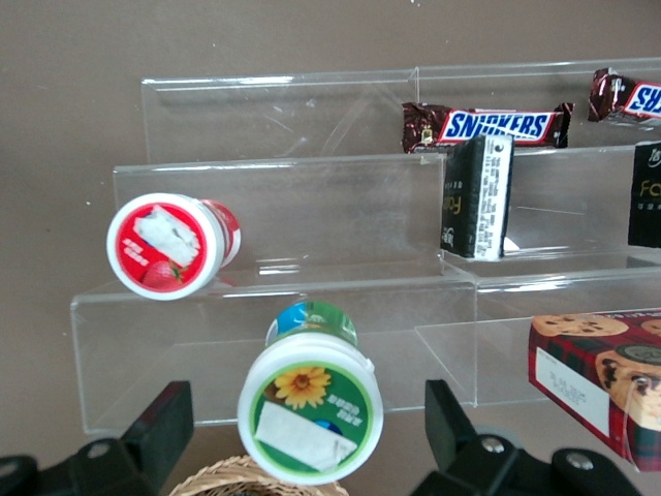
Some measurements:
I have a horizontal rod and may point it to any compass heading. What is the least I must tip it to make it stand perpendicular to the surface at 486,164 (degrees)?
85
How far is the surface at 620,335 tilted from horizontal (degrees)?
89
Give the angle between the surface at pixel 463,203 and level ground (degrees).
76
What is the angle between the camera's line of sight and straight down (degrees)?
5
